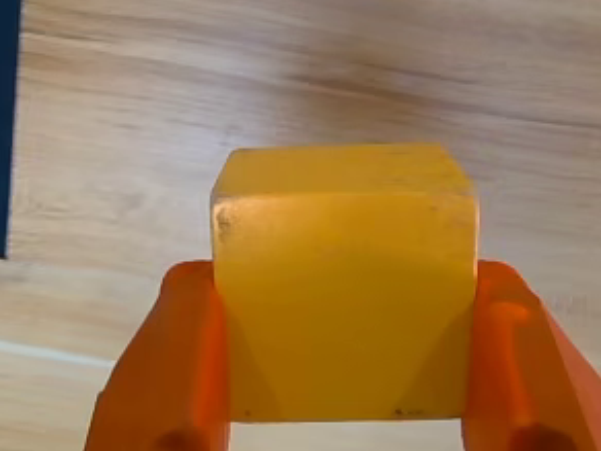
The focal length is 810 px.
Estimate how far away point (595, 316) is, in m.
0.24
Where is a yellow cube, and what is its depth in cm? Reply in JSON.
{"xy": [342, 244], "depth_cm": 12.4}
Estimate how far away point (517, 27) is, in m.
0.21
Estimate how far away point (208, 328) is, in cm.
12.1
